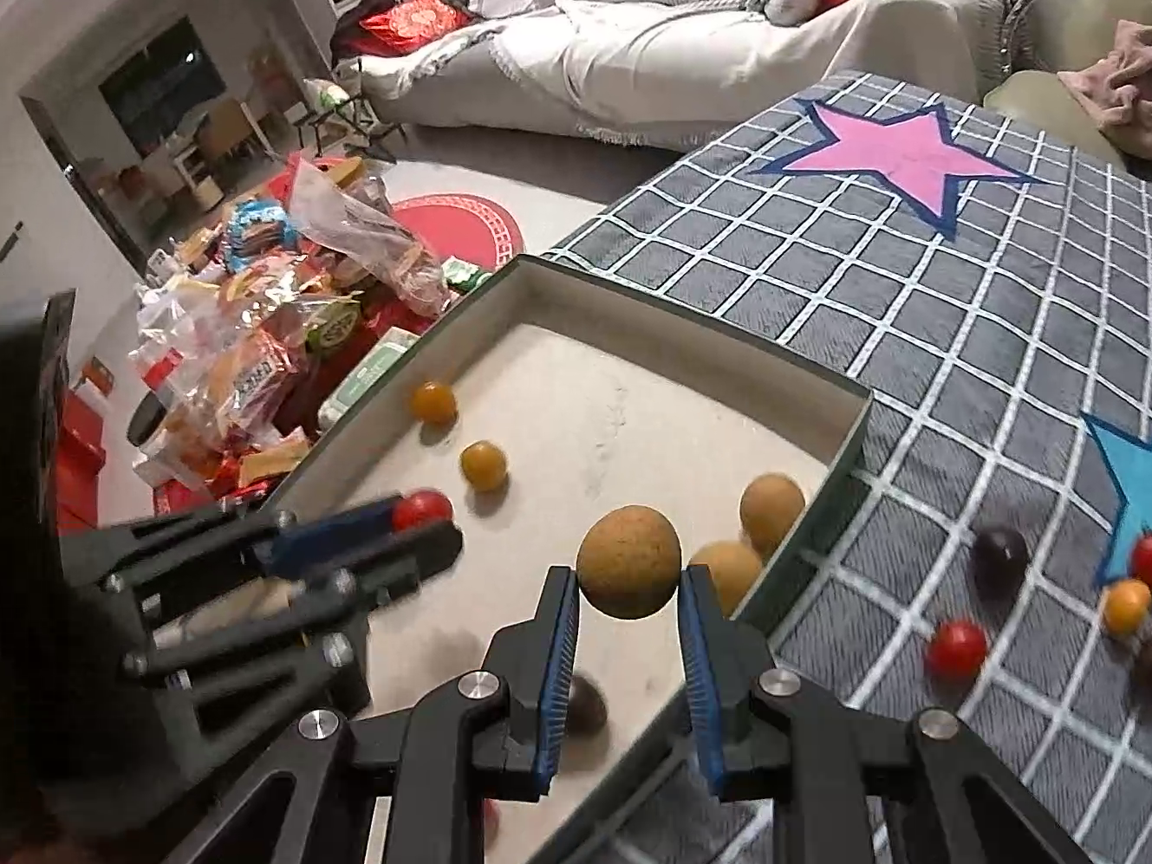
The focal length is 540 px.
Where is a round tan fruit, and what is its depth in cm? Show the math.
Pixel: (630, 562)
Endpoints: (612, 511), (647, 616)
Span in the image = √((647 - 612)² + (616 - 511)²) = 111 px
True span ≈ 2.4 cm
Depth = focal length × true span / span in the image = 540 × 2.4 / 111 = 11.7 cm
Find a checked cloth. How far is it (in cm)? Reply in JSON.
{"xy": [942, 344], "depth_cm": 23.2}
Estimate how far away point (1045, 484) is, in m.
0.179
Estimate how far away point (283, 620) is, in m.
0.102
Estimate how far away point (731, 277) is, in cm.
28.9
